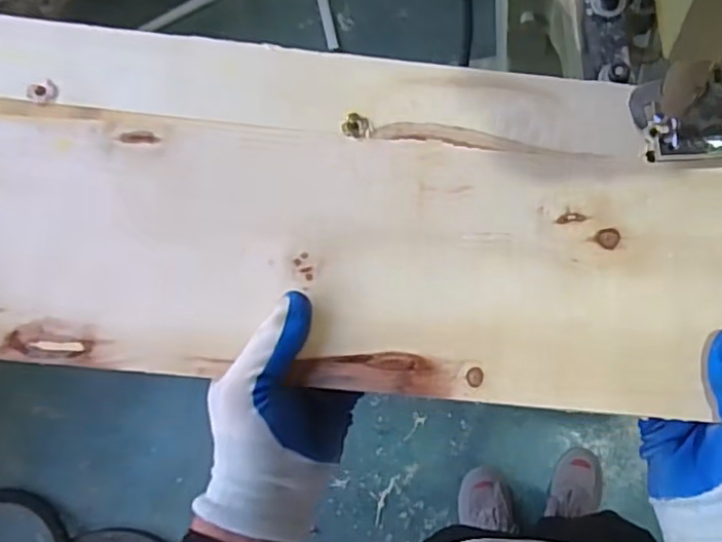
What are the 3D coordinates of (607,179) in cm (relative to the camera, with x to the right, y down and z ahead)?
(16.5, -6.2, 41.0)

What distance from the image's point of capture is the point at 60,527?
4.924 feet

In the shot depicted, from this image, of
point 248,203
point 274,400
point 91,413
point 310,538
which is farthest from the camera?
point 91,413

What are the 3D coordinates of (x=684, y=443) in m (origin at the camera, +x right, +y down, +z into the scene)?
(0.209, 0.112, 0.385)

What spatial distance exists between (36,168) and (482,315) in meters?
0.296

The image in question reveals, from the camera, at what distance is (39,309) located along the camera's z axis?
0.459m

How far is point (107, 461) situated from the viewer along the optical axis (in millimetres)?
1525

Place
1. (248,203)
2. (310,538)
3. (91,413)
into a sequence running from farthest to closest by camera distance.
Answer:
(91,413) > (310,538) > (248,203)

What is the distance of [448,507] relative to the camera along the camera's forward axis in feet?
4.433

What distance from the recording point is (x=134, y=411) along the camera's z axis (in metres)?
1.524

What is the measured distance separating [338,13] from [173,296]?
4.583ft

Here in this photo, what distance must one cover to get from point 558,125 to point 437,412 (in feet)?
3.422

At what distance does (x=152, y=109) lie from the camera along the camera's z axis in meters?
0.470

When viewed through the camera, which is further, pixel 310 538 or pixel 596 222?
pixel 310 538

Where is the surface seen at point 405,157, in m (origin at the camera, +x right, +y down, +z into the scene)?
(0.033, -0.075, 0.436)

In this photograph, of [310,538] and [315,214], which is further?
[310,538]

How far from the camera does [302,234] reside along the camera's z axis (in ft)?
1.432

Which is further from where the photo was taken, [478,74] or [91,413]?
[91,413]

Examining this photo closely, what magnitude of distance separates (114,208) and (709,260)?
383 mm

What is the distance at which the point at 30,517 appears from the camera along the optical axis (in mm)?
1532

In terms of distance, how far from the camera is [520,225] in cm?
41.3

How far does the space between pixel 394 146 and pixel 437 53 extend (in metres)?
1.314

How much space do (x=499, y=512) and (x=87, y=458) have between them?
0.866m
